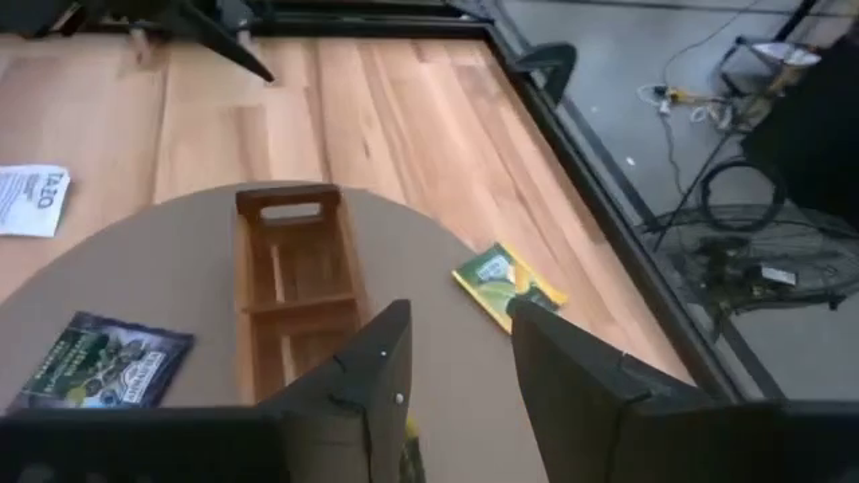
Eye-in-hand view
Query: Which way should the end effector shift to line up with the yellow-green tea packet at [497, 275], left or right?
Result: right
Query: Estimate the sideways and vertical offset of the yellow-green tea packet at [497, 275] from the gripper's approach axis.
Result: 4.5 cm to the right; 9.4 cm down
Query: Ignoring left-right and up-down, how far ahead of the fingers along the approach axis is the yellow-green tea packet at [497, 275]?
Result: 22.6 cm
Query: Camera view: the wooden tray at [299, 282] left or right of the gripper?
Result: left
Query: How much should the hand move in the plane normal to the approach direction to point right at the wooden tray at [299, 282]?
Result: 10.5 cm to the left; 8.3 cm down
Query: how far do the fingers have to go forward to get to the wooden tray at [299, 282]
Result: 19.2 cm
